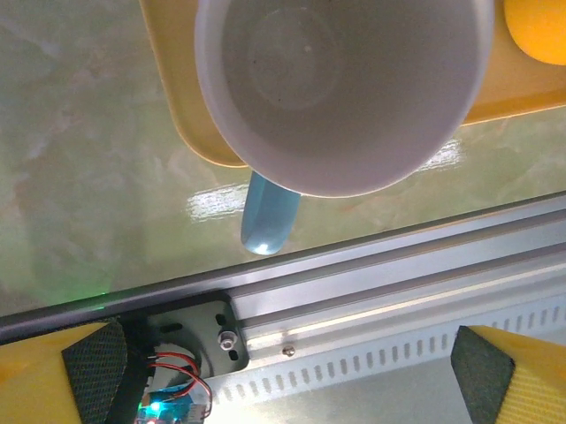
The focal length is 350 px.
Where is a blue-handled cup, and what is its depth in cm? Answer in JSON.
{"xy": [340, 88], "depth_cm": 18.7}
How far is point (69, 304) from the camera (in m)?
0.237
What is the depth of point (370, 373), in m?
0.298
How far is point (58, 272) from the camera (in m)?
0.226
